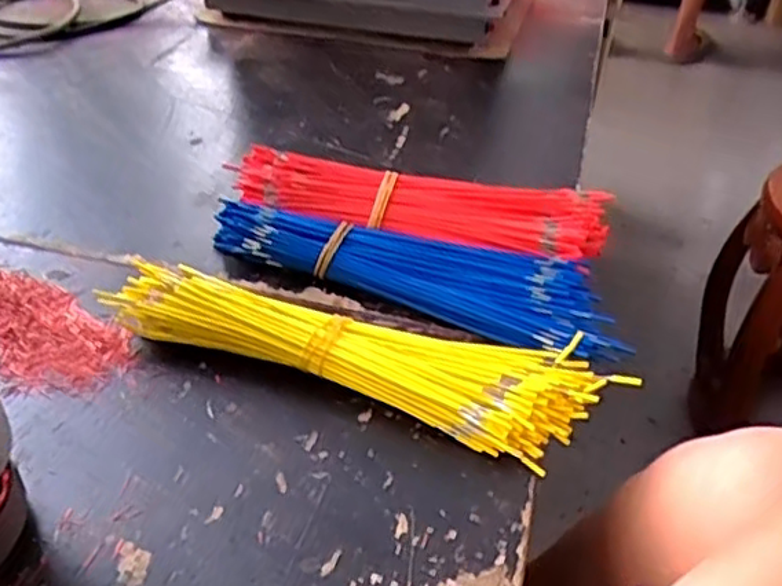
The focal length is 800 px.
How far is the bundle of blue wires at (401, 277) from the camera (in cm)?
50.1
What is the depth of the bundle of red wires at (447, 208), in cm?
55.5
